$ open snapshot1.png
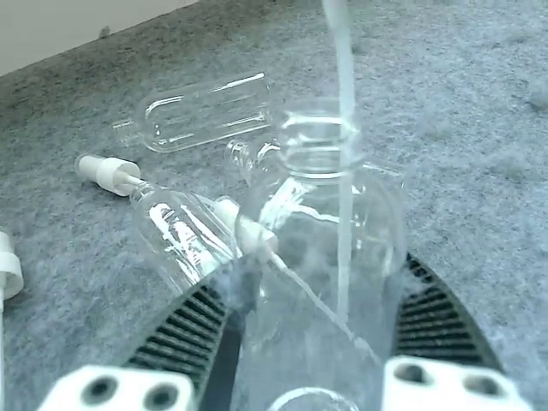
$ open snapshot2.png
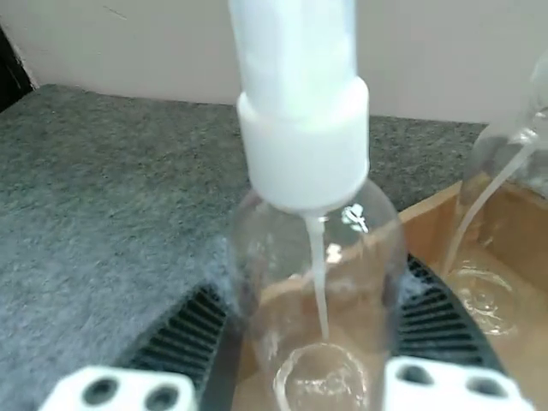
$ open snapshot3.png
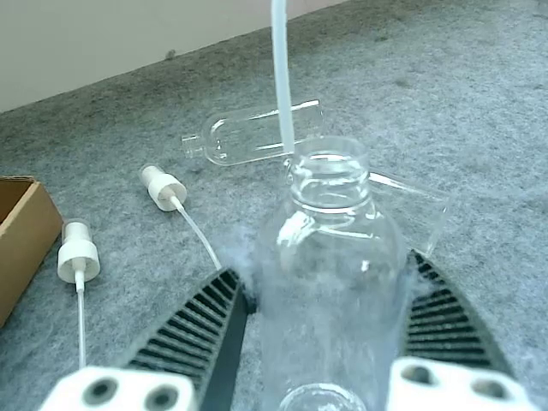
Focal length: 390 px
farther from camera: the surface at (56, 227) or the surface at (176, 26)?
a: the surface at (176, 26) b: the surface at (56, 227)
a
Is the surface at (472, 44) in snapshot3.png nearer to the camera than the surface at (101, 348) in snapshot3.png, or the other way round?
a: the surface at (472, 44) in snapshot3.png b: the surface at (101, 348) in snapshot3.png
b
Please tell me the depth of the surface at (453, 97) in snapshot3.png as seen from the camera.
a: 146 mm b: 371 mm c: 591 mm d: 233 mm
b
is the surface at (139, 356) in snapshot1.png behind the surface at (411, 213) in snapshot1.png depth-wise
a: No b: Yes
a
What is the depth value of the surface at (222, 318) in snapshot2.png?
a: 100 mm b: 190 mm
a
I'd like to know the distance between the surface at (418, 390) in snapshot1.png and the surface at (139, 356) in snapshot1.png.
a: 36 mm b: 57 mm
b
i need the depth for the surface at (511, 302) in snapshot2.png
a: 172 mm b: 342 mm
a
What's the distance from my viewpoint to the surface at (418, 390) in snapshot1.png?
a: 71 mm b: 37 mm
a
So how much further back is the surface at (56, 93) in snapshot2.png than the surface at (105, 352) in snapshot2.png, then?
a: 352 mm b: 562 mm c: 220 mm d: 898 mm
c
